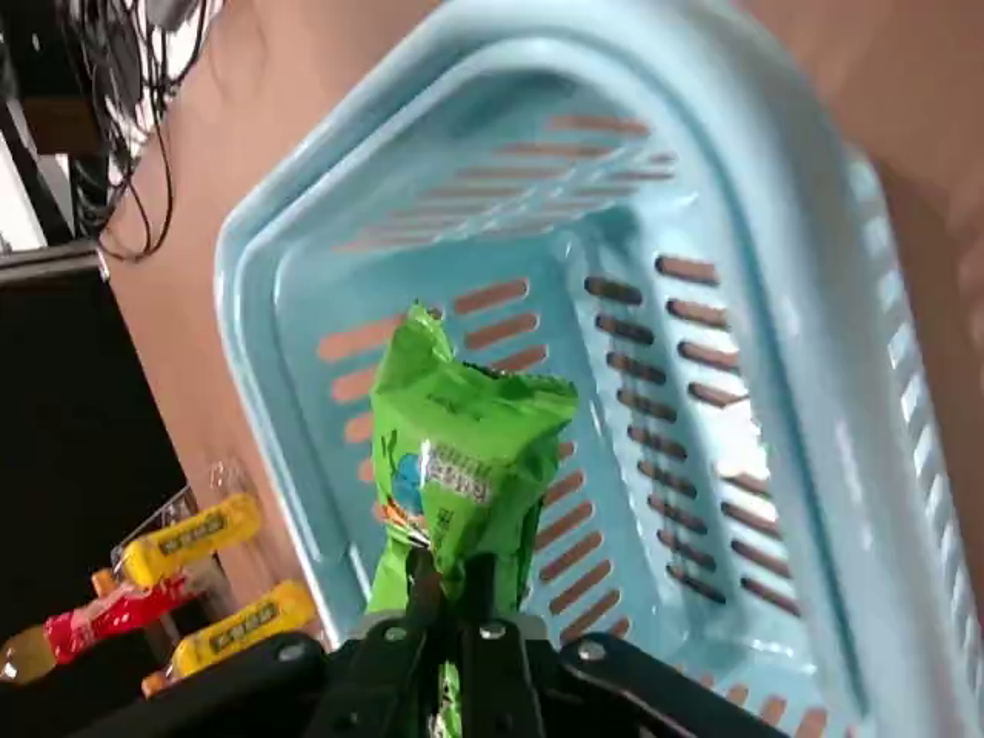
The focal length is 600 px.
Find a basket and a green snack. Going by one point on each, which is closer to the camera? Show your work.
Basket: at (631, 211), depth ≈ 28.9 cm
Green snack: at (466, 442), depth ≈ 13.6 cm
Compare the depths: 13.6 < 28.9
Closer to the camera: green snack
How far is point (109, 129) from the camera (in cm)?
80.4
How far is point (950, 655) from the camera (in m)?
0.09
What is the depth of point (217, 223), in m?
0.68
